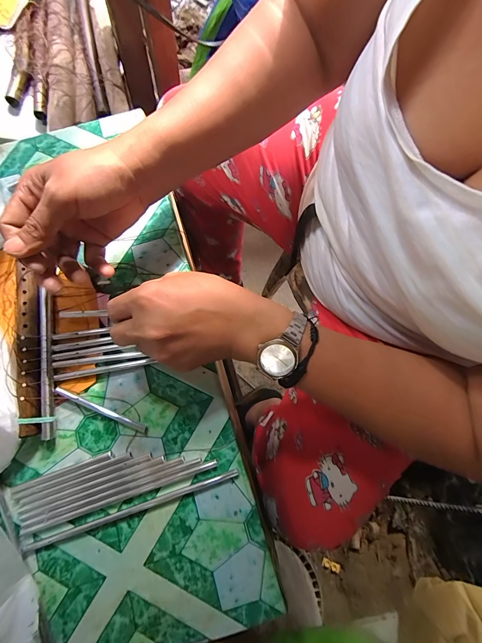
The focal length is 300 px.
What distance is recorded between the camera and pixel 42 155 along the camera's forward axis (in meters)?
0.340

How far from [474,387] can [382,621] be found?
36.6cm

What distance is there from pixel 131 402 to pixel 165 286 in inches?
5.37

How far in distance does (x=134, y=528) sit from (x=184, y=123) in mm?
362

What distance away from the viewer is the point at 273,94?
27.3 centimetres

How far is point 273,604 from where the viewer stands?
0.261 m

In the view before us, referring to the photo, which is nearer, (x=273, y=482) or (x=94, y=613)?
(x=94, y=613)

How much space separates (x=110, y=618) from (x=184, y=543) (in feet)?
0.289

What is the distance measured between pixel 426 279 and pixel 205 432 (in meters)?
0.228

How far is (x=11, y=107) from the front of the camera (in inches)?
16.79

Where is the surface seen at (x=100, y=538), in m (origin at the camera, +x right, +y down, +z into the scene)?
(-0.131, 0.202, 0.276)

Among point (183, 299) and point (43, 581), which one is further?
point (43, 581)

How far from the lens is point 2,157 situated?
13.34 inches

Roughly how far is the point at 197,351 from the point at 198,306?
3.7cm

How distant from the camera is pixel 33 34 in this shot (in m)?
0.425

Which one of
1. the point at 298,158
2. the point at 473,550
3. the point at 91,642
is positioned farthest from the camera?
the point at 473,550

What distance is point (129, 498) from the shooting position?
0.279m

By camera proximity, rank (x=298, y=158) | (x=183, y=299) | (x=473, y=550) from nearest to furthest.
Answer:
1. (x=183, y=299)
2. (x=298, y=158)
3. (x=473, y=550)

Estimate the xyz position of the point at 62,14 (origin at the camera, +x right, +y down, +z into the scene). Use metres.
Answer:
(-0.273, -0.470, 0.455)

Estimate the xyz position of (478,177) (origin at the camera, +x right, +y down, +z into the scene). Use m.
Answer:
(0.144, -0.087, 0.180)

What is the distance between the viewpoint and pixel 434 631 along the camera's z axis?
0.333 m

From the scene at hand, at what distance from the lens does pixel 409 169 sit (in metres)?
0.185

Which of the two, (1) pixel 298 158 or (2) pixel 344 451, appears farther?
(1) pixel 298 158
